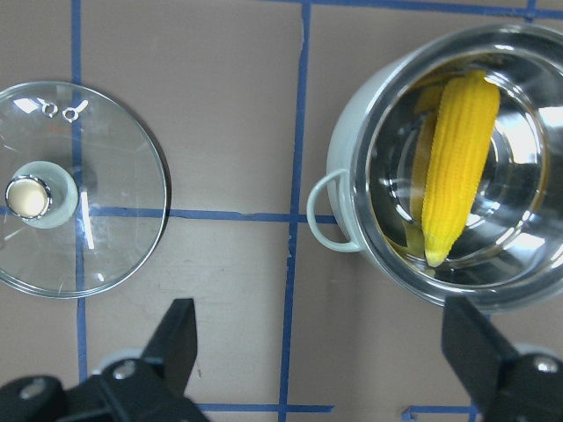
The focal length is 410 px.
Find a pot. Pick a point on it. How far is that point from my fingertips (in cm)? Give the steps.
Where the fingertips would meet: pixel (318, 309), depth ≈ 15.9 cm
Pot: pixel (503, 264), depth ≈ 39.2 cm
Ahead = object depth − fingertip depth = 39.2 − 15.9 = 23.3 cm
Right of the fingertips ≈ 19.4 cm
Down from the fingertips ≈ 1.4 cm
Straight-line distance = √(ahead² + right² + down²) = √(23.3² + 19.4² + 1.4²) = 30.4 cm
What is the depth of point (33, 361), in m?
0.48
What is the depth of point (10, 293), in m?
0.47
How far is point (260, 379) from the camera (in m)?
0.50
